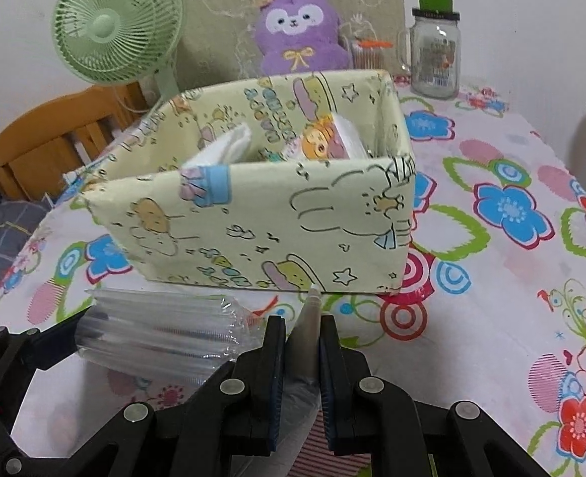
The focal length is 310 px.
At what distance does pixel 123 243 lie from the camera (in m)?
0.181

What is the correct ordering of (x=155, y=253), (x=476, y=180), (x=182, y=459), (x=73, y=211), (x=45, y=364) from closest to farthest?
1. (x=182, y=459)
2. (x=45, y=364)
3. (x=155, y=253)
4. (x=476, y=180)
5. (x=73, y=211)

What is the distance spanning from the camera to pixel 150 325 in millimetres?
129

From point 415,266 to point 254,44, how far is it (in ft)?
1.682

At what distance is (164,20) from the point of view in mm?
314

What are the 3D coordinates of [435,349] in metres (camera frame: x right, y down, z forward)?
(0.081, 0.062, 0.155)

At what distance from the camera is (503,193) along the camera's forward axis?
0.770ft

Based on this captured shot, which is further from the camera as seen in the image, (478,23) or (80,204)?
(478,23)

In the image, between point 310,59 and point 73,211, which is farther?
point 310,59

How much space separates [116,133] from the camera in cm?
65.5

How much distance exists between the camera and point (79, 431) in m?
0.143

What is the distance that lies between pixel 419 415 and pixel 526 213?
0.233 m

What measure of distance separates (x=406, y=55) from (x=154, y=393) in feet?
1.959

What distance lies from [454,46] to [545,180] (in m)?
0.232

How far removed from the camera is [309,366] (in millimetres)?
101

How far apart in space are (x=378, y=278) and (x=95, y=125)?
75.4 cm

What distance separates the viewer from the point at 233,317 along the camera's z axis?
12.6cm

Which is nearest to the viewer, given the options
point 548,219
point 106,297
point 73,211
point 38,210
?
point 106,297

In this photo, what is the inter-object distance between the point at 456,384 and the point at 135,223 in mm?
200

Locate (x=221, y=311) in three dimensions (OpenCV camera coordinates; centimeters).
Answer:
(-3.0, 3.1, 12.8)

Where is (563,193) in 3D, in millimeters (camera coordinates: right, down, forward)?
(271, -48, 221)

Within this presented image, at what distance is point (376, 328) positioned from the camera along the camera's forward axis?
6.80 inches
